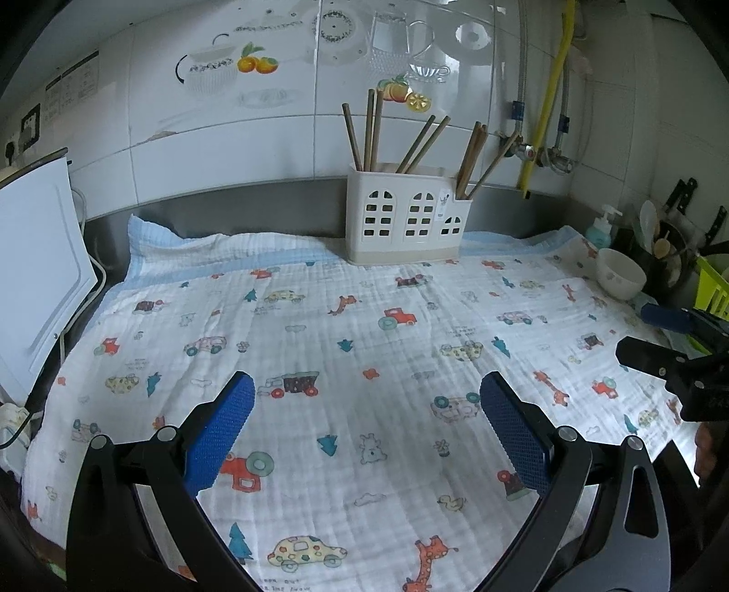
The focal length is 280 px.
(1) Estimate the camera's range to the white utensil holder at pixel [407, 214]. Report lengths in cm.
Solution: 38.4 cm or so.
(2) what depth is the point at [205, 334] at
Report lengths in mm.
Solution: I'd say 278 mm.
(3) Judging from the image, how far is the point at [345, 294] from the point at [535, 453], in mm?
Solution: It comes to 309 mm.
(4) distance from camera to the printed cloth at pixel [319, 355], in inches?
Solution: About 10.6 in.
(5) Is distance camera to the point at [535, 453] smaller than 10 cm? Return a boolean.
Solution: true
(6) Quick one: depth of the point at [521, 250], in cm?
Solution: About 51.7 cm.
